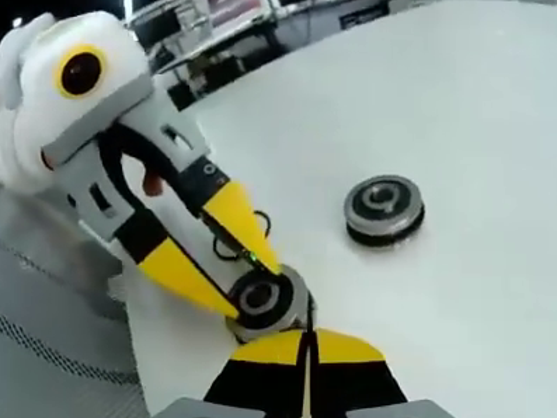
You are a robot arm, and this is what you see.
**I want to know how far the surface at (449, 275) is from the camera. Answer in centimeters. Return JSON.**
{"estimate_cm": 11.7}

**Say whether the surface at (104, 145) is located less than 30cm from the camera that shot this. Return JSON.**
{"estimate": true}

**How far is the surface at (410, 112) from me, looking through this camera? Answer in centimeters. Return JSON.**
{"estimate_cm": 23.5}

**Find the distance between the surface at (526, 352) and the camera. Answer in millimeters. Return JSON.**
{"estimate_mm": 74}

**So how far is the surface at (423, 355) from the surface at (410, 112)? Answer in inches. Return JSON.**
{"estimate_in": 8.2}

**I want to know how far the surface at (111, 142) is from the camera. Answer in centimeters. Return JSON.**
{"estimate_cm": 14.4}

